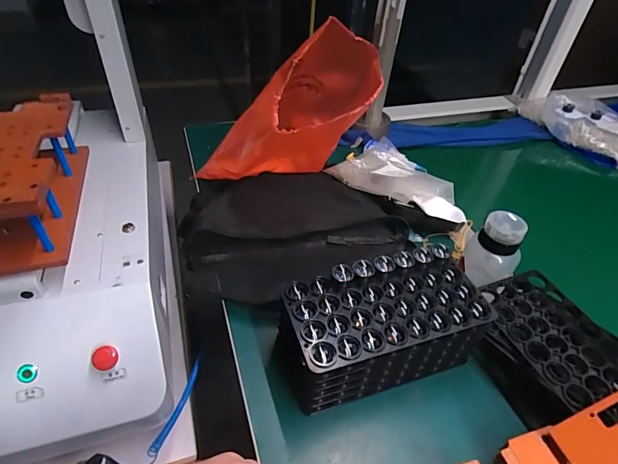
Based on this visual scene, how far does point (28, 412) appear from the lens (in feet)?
1.547

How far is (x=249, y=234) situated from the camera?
0.533m

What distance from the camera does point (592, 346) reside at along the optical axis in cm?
39.3

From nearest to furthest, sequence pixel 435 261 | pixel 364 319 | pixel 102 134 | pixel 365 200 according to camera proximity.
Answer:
pixel 364 319 < pixel 435 261 < pixel 365 200 < pixel 102 134

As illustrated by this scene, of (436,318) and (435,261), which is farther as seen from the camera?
(435,261)

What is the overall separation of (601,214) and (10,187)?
1.058 metres

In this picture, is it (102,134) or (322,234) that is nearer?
(322,234)

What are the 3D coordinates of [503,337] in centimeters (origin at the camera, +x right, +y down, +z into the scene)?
(19.9, 10.8, 40.2)

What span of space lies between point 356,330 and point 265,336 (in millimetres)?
127

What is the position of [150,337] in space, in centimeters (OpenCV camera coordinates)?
(-20.5, 13.6, 50.8)

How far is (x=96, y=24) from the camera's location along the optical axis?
0.635 m

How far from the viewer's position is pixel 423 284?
0.407 meters

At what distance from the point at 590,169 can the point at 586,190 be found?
54mm

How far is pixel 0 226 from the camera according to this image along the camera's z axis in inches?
19.42

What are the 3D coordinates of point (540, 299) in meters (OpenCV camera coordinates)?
(0.256, 0.075, 0.434)

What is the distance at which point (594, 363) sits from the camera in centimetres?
37.8

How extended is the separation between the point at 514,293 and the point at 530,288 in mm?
20

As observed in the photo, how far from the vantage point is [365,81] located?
582 mm

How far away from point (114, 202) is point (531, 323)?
0.618 metres

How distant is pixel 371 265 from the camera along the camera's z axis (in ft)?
1.314

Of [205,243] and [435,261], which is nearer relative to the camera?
[435,261]

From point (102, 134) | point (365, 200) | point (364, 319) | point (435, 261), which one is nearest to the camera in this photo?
point (364, 319)

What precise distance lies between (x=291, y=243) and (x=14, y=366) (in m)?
0.366
